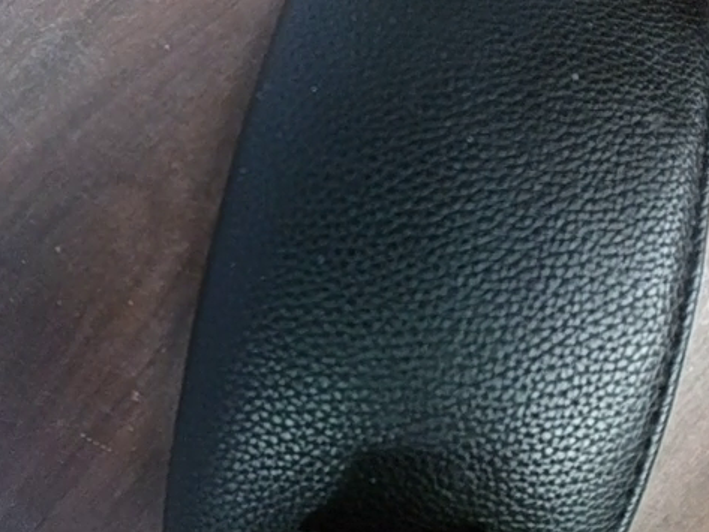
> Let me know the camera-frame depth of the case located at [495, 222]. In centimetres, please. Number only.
10.8
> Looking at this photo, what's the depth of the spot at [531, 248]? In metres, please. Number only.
0.107
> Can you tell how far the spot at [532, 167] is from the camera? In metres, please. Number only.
0.108
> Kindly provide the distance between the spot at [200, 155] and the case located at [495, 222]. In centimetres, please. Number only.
7.8
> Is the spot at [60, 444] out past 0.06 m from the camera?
Yes
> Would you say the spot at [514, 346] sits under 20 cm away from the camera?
Yes
